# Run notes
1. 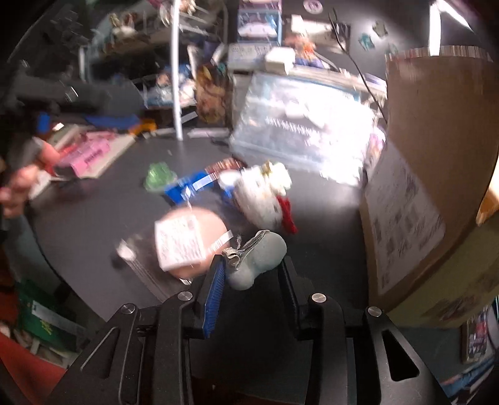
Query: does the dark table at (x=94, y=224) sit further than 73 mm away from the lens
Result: yes
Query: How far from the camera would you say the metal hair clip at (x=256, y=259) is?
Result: 109 mm
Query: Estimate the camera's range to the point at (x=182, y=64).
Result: 316 mm
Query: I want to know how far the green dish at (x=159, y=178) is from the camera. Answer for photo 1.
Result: 236 mm
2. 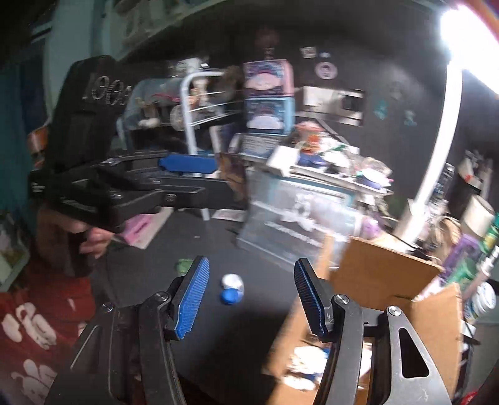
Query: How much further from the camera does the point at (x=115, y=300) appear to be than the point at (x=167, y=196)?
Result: 188 mm
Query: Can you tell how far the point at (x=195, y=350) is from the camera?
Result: 241 mm
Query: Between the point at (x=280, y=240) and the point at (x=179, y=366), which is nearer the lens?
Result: the point at (x=179, y=366)
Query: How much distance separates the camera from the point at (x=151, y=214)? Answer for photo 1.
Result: 192 mm
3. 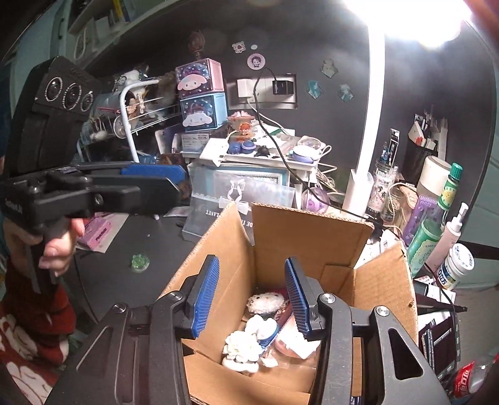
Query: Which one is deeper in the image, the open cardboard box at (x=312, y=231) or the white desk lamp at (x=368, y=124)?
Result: the white desk lamp
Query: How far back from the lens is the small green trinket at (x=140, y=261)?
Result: 366 mm
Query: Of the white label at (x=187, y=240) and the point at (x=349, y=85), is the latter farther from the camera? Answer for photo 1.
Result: yes
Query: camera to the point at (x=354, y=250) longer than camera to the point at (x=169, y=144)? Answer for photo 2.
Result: no
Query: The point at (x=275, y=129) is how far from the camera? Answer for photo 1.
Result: 295 mm
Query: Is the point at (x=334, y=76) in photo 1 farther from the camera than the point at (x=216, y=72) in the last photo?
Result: no
